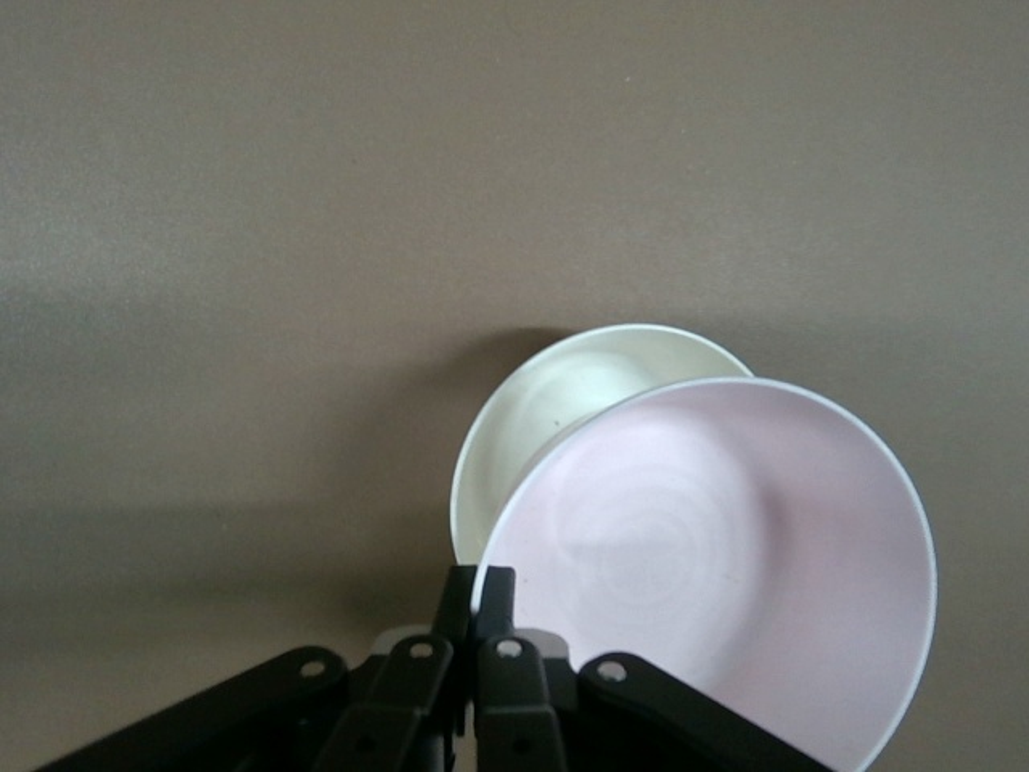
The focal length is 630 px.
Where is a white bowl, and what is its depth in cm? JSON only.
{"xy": [555, 404], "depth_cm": 22.0}
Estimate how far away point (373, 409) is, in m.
0.224
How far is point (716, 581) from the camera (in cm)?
19.4
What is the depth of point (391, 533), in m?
0.231
